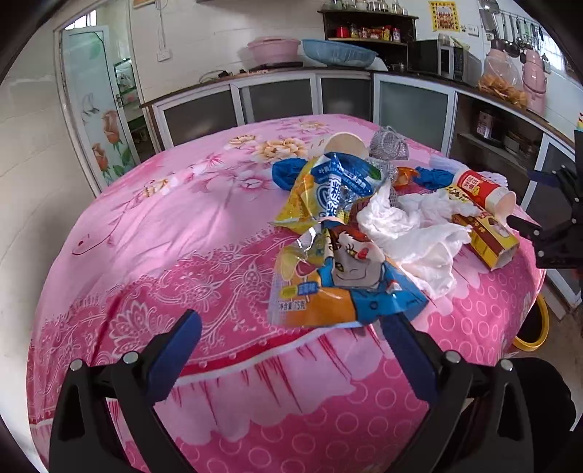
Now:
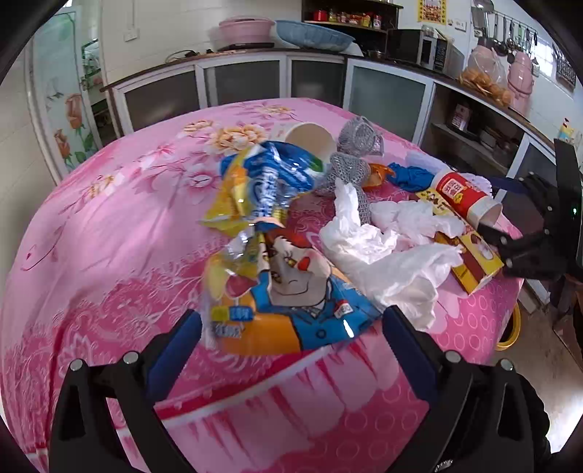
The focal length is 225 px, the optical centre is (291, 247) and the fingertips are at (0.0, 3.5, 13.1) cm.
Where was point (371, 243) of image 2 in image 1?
[398, 223]
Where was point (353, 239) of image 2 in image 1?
[383, 219]
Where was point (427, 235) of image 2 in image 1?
[446, 217]
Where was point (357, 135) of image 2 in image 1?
[385, 142]
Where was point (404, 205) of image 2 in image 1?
[426, 195]
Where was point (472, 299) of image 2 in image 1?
[491, 274]
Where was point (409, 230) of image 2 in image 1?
[431, 214]
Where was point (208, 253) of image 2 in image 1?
[264, 237]
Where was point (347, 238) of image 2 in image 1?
[378, 218]
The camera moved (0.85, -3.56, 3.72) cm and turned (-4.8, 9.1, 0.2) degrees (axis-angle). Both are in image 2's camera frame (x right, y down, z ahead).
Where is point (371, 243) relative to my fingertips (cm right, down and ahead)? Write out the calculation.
In image 1: (398, 223)
Lens distortion: too large to triangulate
Depth ≈ 14.4 cm
Right of the camera ≈ 5.3 cm
Down from the camera ≈ -0.2 cm
From the fingertips = (right, down, depth) - fingertips = (5.3, -0.2, 14.4) - (0.0, 3.5, 13.1) = (5.3, -3.7, 1.3) cm
Between the fingers? no
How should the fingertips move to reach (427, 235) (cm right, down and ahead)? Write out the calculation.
In image 1: (446, 217)
Lens distortion: too large to triangulate
Depth ≈ 16.0 cm
Right of the camera ≈ 11.2 cm
Down from the camera ≈ -1.0 cm
From the fingertips = (right, down, depth) - fingertips = (11.2, -1.0, 16.0) - (0.0, 3.5, 13.1) = (11.2, -4.5, 2.9) cm
Between the fingers? no
